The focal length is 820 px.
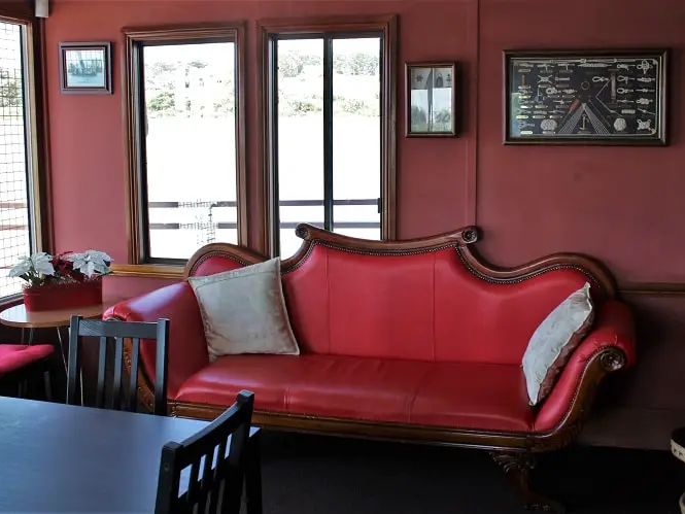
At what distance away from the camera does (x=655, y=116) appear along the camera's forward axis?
148 inches

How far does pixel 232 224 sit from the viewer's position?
14.8ft

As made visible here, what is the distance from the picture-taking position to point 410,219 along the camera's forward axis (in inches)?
162

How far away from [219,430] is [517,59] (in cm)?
277

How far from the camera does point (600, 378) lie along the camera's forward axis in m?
3.12

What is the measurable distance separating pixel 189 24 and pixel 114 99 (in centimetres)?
61

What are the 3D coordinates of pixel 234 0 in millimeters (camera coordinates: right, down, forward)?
(-563, -1336, 4288)

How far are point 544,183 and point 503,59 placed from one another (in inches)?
24.6

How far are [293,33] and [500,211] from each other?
1.41 metres

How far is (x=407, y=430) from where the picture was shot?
3386 millimetres

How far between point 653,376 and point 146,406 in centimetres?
239

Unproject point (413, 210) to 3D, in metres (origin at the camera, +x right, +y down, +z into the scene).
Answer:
(0.36, -0.23, 4.11)

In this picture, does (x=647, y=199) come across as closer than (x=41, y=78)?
Yes

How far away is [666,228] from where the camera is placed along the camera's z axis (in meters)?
3.82

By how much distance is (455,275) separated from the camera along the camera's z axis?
12.9 ft

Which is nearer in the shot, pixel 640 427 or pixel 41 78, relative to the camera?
pixel 640 427

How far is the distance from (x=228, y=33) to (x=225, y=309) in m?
1.46

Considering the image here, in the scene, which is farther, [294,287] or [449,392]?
[294,287]

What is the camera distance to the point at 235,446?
5.90 feet

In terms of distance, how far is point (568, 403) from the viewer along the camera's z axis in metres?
3.16

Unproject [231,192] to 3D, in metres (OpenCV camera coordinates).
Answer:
(-0.61, -0.35, 4.50)
